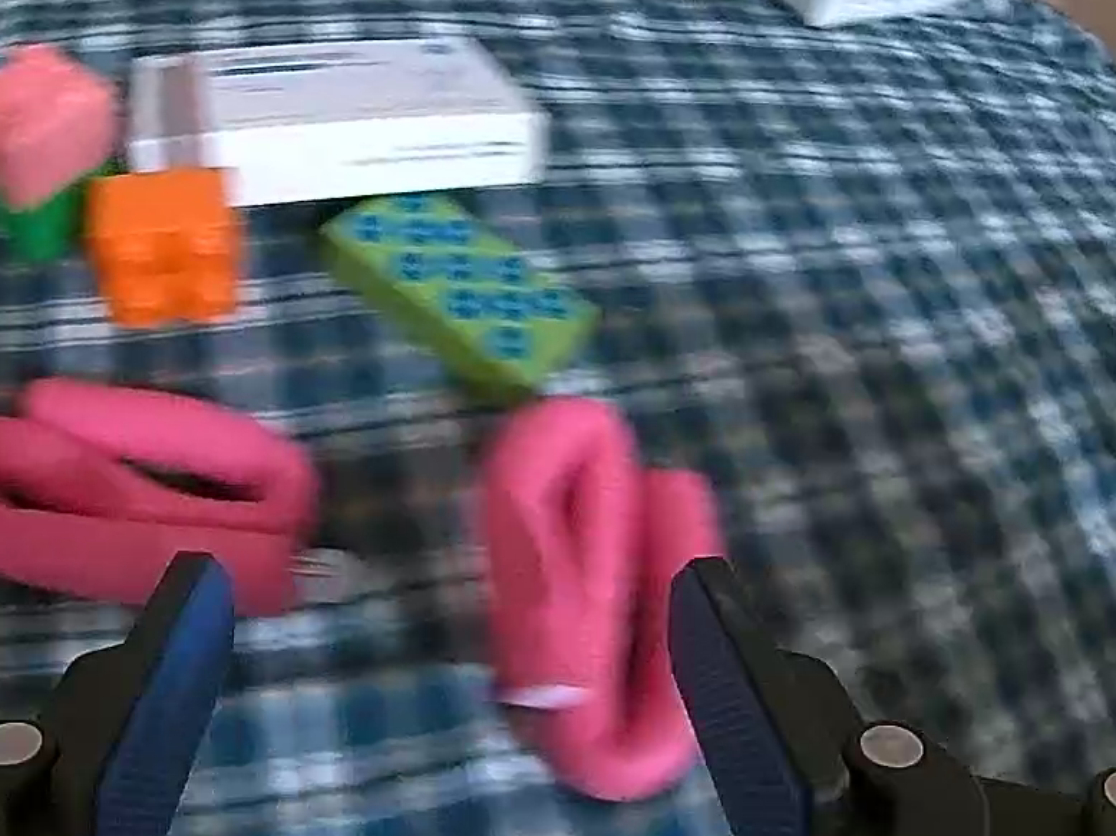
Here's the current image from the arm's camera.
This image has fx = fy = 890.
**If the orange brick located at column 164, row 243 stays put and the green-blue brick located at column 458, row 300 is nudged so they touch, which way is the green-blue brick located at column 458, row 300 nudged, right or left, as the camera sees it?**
left

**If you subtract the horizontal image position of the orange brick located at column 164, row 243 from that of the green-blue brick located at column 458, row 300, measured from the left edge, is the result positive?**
yes

